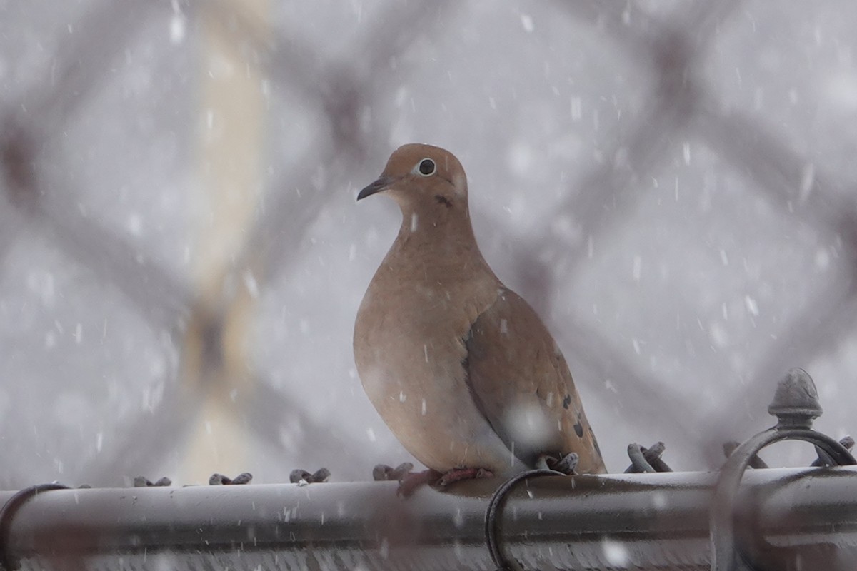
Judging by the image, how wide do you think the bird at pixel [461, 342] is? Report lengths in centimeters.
8.1 cm

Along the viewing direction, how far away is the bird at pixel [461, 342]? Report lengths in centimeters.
74.9 cm

